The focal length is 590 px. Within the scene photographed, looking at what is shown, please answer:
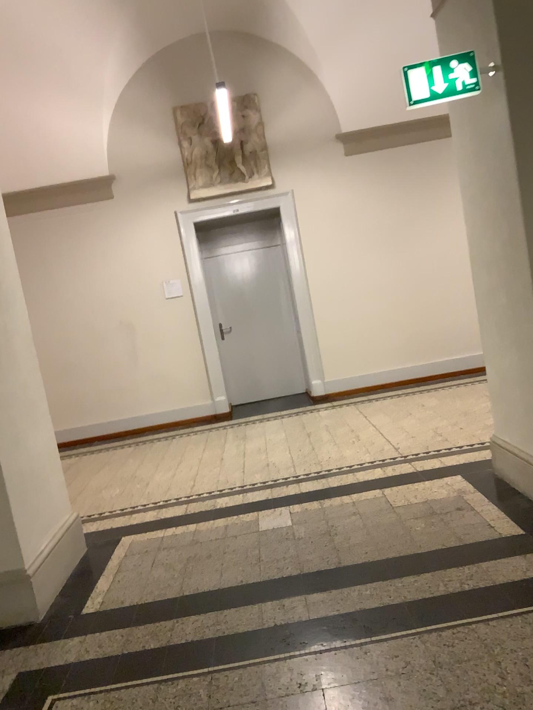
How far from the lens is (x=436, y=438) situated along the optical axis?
462 centimetres

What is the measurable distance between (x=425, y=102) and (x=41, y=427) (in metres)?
2.70

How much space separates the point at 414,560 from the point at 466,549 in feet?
0.85

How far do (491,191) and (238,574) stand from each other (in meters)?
2.38

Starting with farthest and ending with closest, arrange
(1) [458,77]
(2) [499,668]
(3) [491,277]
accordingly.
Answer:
(3) [491,277] → (1) [458,77] → (2) [499,668]

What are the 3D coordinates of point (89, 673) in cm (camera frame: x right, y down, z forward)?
(-70, 130, 235)

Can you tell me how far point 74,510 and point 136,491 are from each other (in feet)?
1.62

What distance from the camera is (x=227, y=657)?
90.8 inches

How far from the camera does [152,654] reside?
7.91 feet

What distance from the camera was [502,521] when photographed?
9.92ft

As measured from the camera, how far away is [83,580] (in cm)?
320

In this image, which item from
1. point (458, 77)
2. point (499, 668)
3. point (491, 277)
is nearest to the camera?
point (499, 668)

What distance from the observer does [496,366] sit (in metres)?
3.46

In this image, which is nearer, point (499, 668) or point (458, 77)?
point (499, 668)

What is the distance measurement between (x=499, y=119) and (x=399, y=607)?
231cm

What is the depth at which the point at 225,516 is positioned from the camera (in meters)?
3.80

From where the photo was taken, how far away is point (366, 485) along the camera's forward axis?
3.91 metres

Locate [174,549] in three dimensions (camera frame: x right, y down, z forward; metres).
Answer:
(-0.52, 1.16, 3.39)

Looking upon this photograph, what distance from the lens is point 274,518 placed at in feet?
11.9

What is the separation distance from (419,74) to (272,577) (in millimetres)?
2551

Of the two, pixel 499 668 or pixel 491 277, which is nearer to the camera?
pixel 499 668

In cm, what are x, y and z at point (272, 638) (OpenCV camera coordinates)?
(3, 117, 238)
